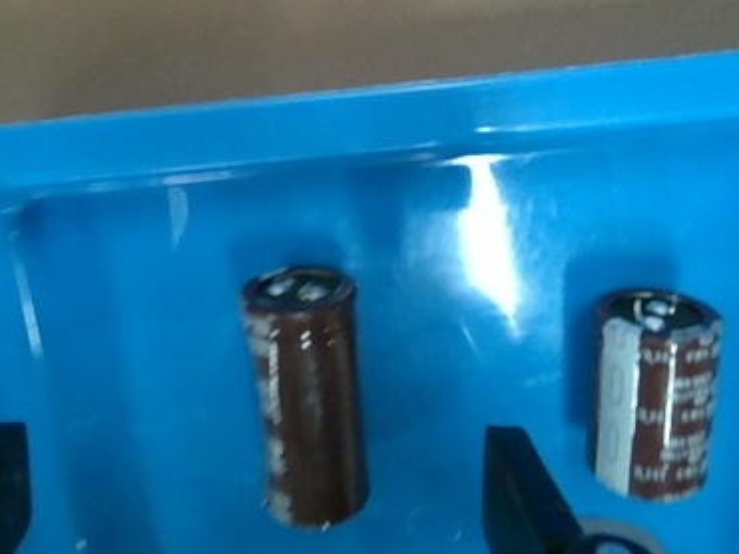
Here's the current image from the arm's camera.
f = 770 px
The dark brown capacitor at (301,317) is approximately 2.4 cm in width.
The maximum extent of the dark brown capacitor at (301,317) is roughly 6.6 cm.
From the lens, the dark brown capacitor at (301,317) is about 18.0 cm away.
